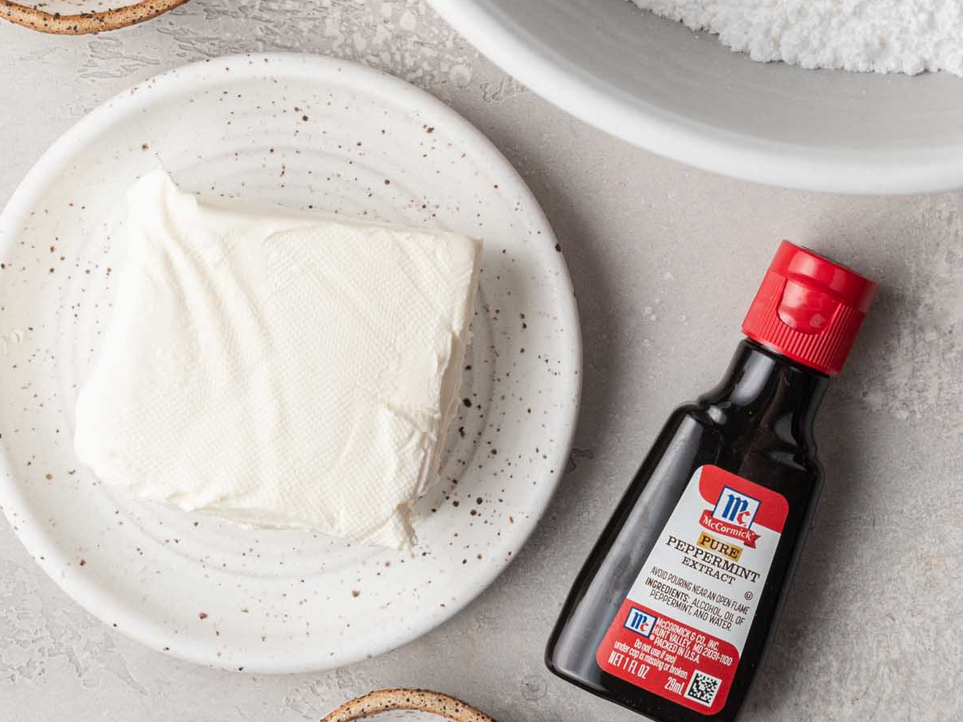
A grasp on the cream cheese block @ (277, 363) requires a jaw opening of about 7 cm.
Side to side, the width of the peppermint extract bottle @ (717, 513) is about 4 cm.
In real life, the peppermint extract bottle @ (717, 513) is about 10 cm long.
